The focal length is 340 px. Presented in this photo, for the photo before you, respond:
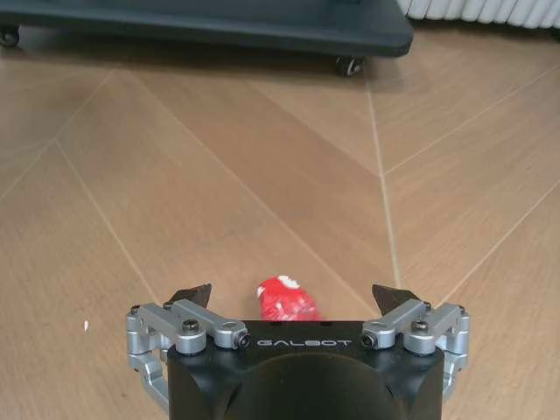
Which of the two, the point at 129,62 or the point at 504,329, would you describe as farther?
the point at 129,62

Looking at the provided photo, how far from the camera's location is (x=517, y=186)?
0.421 metres

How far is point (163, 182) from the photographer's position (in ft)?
1.269

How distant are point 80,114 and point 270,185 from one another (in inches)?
11.19

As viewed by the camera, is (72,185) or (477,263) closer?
(477,263)

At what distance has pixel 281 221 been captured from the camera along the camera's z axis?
36.1 centimetres

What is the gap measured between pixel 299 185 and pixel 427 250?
0.504 ft

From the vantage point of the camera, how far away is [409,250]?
347mm

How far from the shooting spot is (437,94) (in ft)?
1.816

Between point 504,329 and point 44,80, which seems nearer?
point 504,329

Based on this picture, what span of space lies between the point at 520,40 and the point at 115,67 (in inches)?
31.37

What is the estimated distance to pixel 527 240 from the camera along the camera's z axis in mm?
365

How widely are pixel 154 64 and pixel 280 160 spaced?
30.1cm

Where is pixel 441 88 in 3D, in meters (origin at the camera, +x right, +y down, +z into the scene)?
(0.275, -0.206, 0.567)

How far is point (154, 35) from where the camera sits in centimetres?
48.5

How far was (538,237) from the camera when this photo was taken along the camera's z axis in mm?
369

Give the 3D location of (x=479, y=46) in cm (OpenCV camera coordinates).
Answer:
(41.1, -33.4, 68.6)
